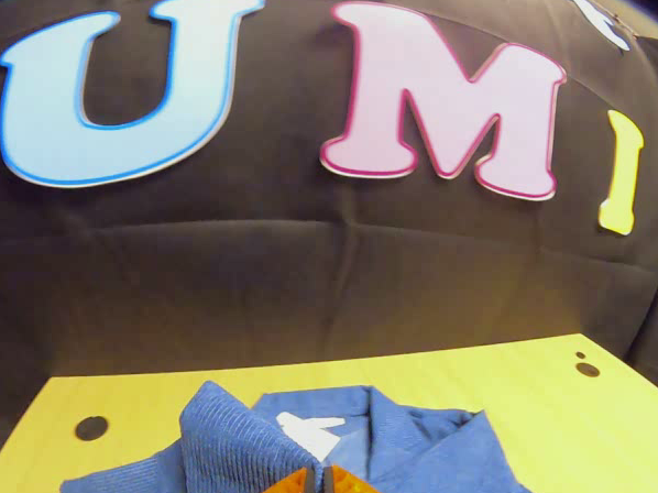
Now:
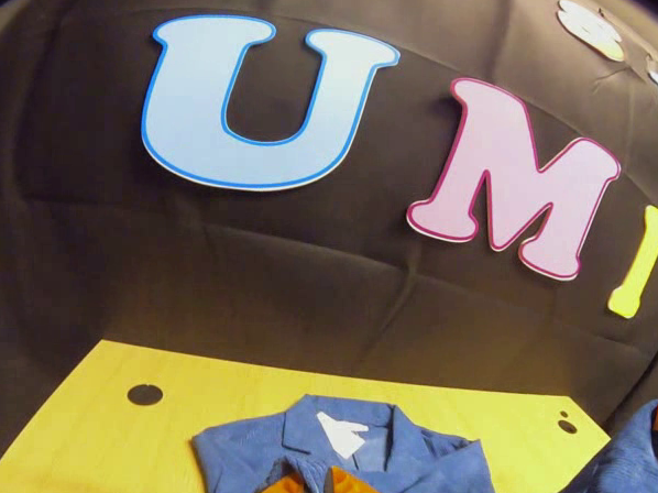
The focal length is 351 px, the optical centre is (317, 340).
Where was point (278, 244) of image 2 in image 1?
[181, 230]
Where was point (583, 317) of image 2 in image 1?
[575, 240]
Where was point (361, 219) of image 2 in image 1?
[269, 177]
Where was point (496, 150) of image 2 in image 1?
[410, 65]
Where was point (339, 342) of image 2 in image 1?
[292, 325]
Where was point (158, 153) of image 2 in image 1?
[24, 169]
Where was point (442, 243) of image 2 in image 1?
[377, 182]
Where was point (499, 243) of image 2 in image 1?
[447, 169]
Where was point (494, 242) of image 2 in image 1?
[441, 169]
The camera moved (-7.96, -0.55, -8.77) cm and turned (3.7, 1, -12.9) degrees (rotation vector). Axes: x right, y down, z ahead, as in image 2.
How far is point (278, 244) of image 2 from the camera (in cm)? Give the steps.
Match in image 1: (181, 230)
Lens distortion: too large to triangulate
Depth by eye ≈ 47.5 cm
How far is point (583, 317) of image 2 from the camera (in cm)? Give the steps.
Match in image 1: (575, 240)
Lens distortion: too large to triangulate
Depth by eye ≈ 60.5 cm
